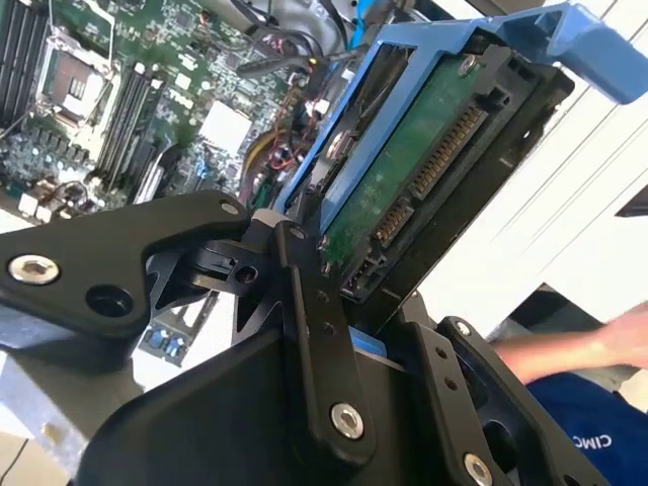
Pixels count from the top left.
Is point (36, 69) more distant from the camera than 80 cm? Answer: Nope.
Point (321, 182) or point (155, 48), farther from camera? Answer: Point (155, 48).
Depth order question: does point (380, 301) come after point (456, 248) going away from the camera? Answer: Nope.
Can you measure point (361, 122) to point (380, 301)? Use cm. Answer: 7.7 cm.
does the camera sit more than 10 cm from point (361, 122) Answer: Yep.
